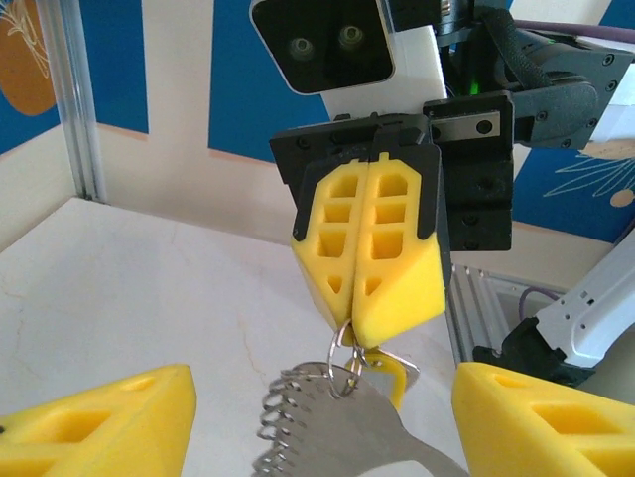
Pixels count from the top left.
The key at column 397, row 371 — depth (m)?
0.132 meters
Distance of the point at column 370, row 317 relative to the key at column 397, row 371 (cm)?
3.0 centimeters
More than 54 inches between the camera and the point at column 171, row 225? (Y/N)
N
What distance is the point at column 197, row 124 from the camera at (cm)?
68.6 centimeters
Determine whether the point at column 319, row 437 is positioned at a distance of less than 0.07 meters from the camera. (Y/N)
N
